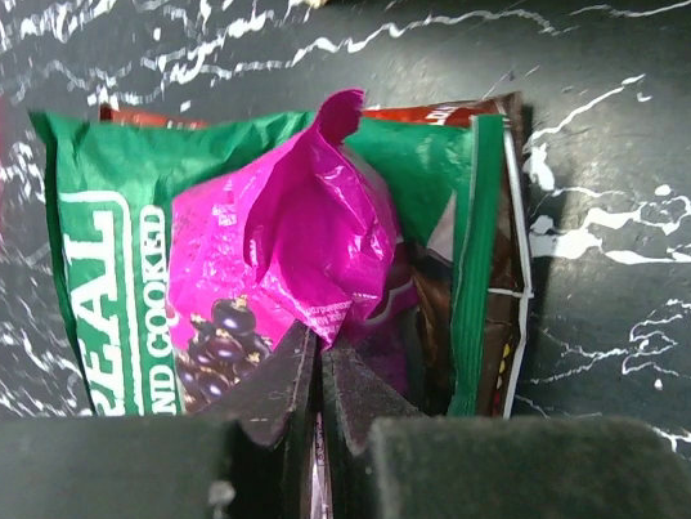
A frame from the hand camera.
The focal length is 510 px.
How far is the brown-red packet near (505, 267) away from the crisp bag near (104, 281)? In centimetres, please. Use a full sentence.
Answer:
A straight line from the brown-red packet near (505, 267) to the crisp bag near (104, 281) would be 18.0 centimetres long.
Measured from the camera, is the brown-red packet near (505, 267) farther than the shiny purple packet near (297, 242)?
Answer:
Yes.
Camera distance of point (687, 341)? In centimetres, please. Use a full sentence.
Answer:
The camera sees point (687, 341) at a depth of 18.5 centimetres.
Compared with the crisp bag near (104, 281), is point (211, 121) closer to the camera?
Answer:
No.
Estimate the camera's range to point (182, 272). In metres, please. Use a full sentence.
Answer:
Point (182, 272) sits 0.173 metres from the camera.
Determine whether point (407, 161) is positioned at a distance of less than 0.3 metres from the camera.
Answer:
Yes.
